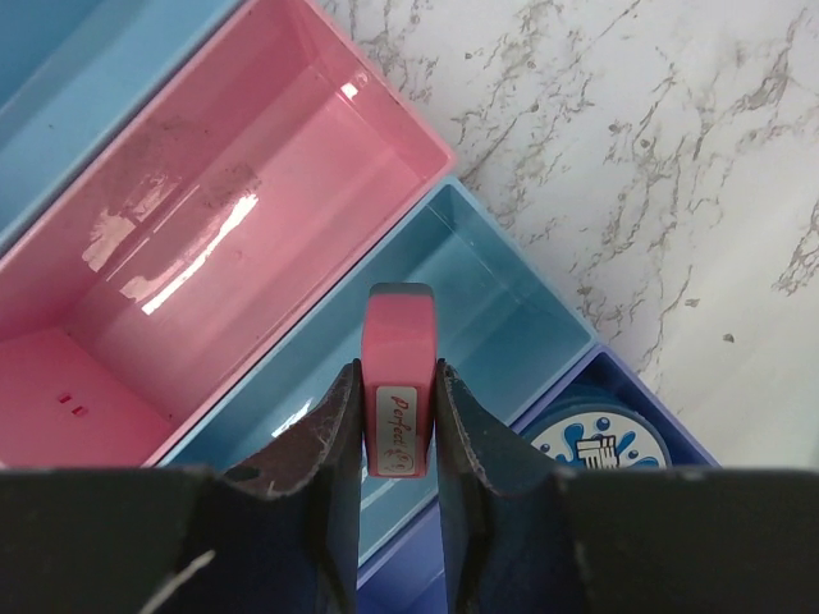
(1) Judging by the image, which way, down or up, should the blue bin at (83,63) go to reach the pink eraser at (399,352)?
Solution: down
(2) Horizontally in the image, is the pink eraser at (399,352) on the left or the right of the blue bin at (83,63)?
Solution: right
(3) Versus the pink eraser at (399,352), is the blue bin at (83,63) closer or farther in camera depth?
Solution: farther
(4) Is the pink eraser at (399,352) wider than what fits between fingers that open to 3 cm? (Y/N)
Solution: N
